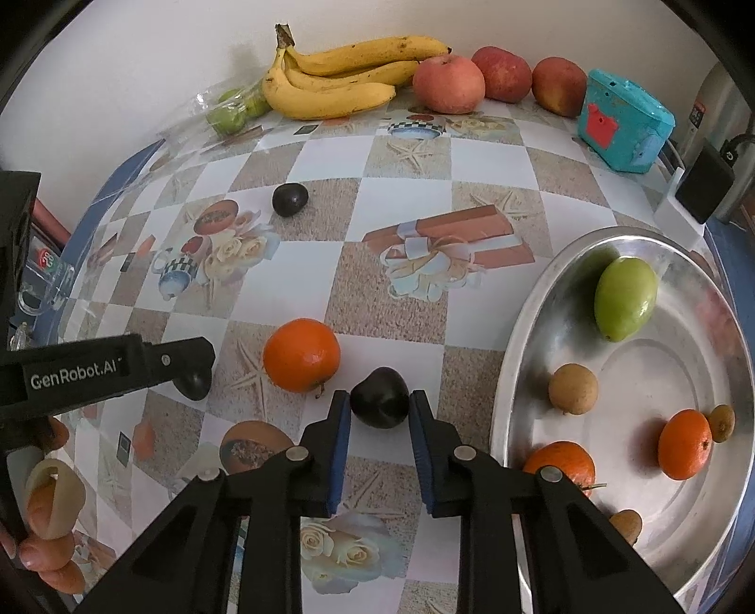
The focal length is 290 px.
Q: If the green fruit at column 622, row 299 swapped spots with whatever lies at the centre of the frame, would the green fruit at column 622, row 299 head right or left?
A: Left.
Q: Tap the orange at column 302, row 353 on its right side, camera view. Does the orange at column 302, row 353 end up farther or closer, relative to the green fruit at column 622, row 299?
A: Farther.
Q: If this photo is mirrored horizontally, which side of the orange at column 302, row 353 will the brown fruit at column 572, row 387 be on, left or right?
A: Left.
Q: Which side of the frame, right or left, is free of the steel bowl at column 549, row 329?
A: Left.
